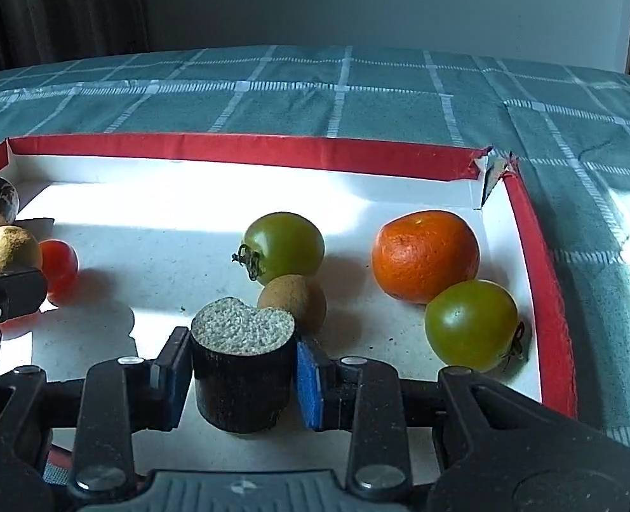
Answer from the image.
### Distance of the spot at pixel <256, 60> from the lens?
It's 49.4cm away.

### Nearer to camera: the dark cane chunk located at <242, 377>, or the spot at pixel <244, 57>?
Looks like the dark cane chunk located at <242, 377>.

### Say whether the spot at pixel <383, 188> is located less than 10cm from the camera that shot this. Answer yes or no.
no

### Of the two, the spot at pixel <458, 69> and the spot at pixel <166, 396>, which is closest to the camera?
The spot at pixel <166, 396> is in front.

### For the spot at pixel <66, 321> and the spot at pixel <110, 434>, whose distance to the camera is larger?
The spot at pixel <66, 321> is deeper.

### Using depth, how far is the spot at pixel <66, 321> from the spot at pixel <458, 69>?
They're about 44.7cm apart.

